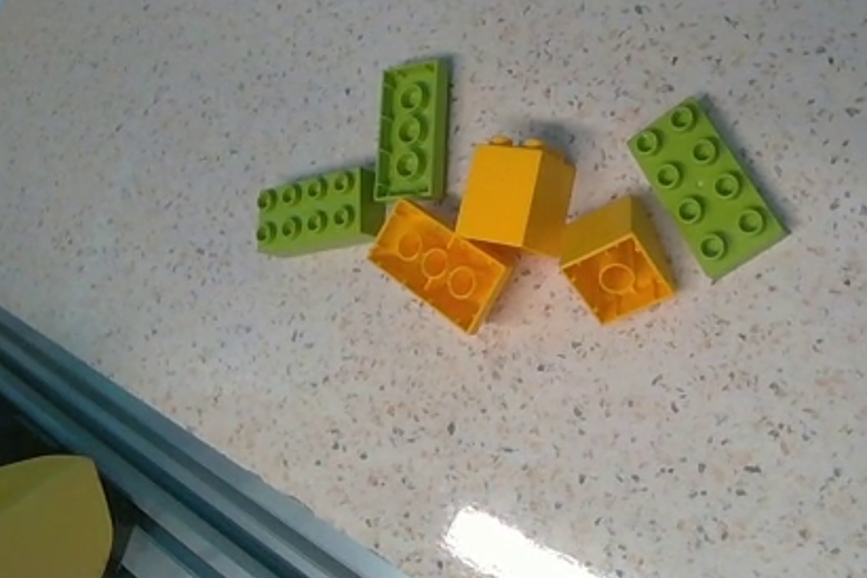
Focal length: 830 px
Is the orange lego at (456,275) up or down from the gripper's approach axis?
down

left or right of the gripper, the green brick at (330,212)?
left

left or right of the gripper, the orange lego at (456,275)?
left

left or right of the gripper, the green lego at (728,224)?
right

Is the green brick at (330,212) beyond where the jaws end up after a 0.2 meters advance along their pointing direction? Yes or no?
Yes

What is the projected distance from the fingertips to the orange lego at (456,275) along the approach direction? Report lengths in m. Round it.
0.22

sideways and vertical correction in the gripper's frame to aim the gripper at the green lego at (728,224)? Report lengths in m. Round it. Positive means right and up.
(0.08, -0.07)

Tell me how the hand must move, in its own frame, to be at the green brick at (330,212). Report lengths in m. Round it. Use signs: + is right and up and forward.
(-0.08, -0.11, 0.27)

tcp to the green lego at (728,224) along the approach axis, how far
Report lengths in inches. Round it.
8

